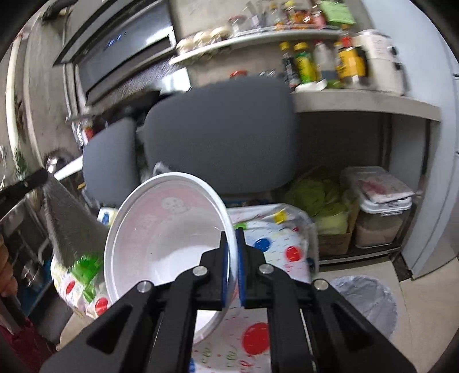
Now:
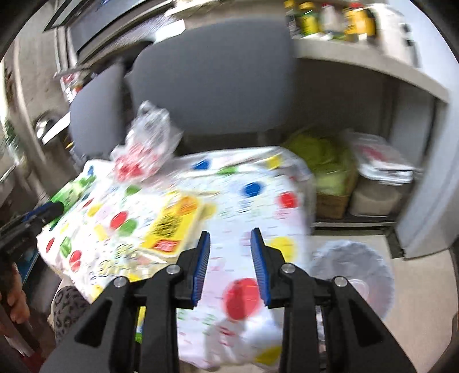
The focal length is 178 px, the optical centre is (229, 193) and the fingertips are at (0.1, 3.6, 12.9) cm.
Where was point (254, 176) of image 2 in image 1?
[263, 231]
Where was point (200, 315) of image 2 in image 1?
[224, 352]
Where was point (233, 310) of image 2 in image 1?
[250, 347]
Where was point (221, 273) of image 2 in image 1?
[238, 320]
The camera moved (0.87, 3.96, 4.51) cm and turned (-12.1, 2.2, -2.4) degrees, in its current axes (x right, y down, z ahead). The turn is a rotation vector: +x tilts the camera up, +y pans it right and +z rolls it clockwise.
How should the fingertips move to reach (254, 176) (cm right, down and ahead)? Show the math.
In image 1: (263, 231)
Lens distortion: too large to triangulate
Depth by eye ~ 35.8 cm
Right of the camera ~ 5.2 cm
Down from the camera ~ -3.6 cm
Offset = (right, down, depth) - fingertips = (5.2, -3.6, 35.8) - (0.1, 3.6, 12.9) = (5.1, -7.2, 22.9) cm
Is that point where the fingertips would close? no
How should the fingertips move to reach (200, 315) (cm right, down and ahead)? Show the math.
In image 1: (224, 352)
Lens distortion: too large to triangulate
Depth by eye ~ 15.7 cm
Right of the camera ~ -3.1 cm
Down from the camera ~ 13.2 cm
Offset = (right, down, depth) - fingertips = (-3.1, 13.2, 15.7) - (0.1, 3.6, 12.9) = (-3.2, 9.6, 2.8) cm
Is that point where the fingertips would close? no
